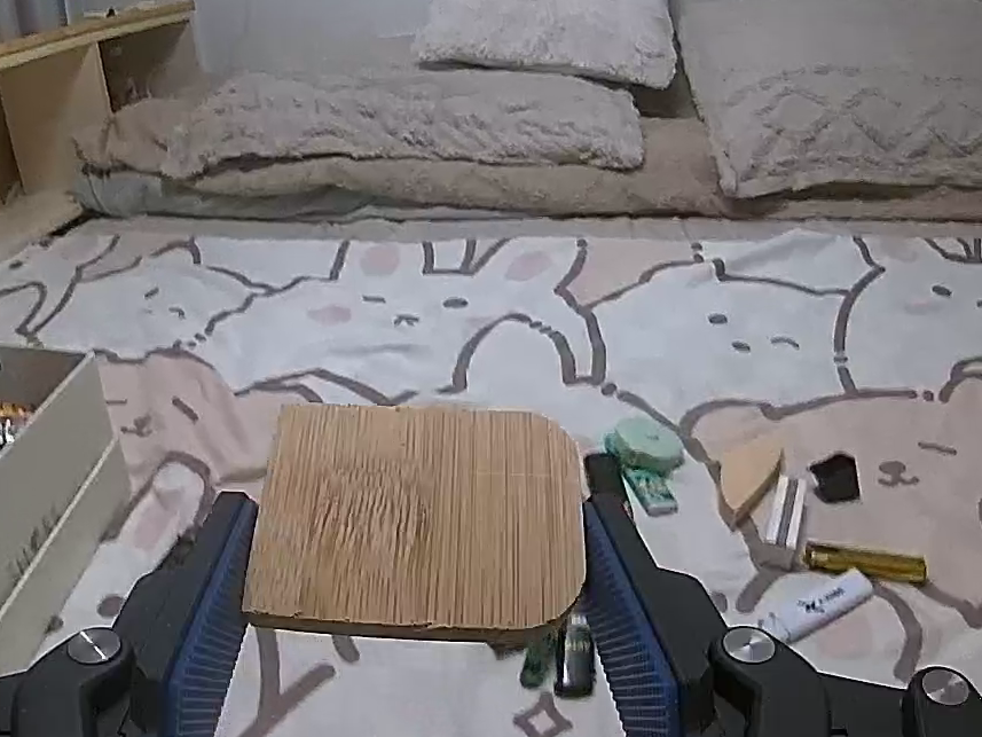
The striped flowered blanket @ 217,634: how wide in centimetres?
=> There isn't a striped flowered blanket in this view.
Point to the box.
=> 34,517
